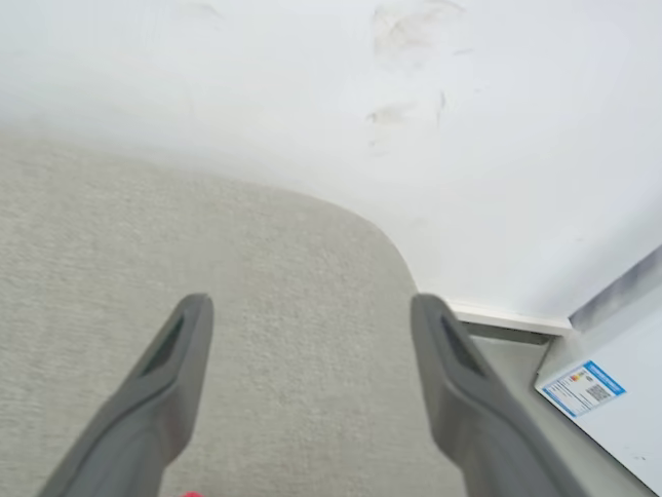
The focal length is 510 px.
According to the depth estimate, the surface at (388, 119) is 56.2 centimetres from the camera.
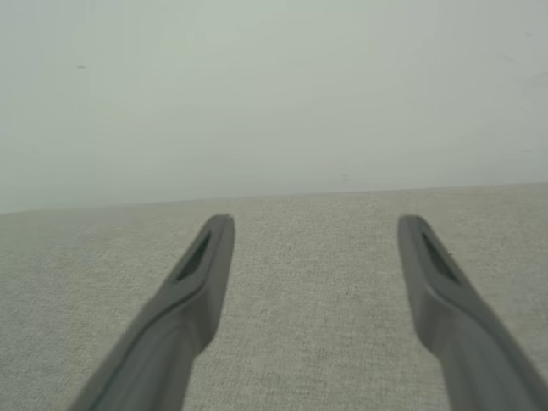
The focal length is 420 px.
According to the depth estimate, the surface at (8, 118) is 74.8 centimetres from the camera.
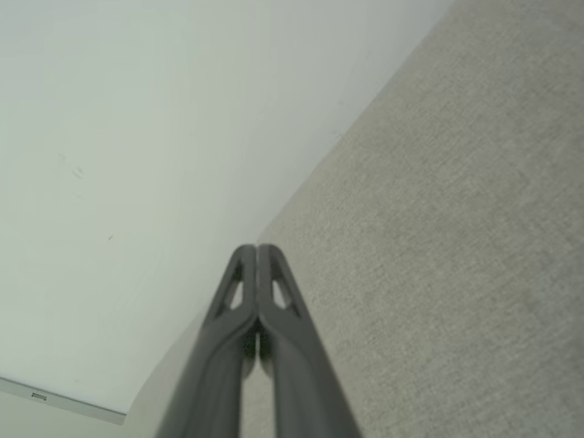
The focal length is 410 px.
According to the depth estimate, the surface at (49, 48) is 52.0 centimetres from the camera.
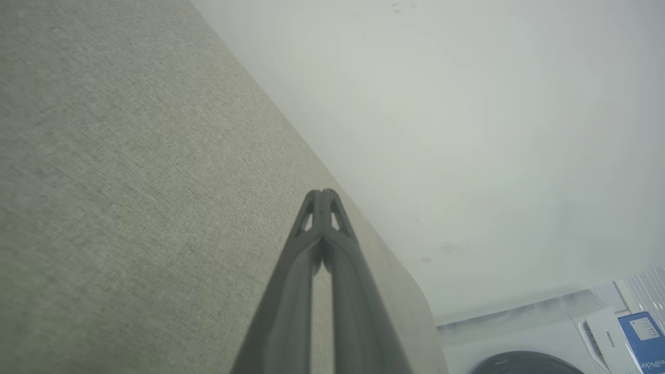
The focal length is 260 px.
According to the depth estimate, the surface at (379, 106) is 59.7 centimetres from the camera.
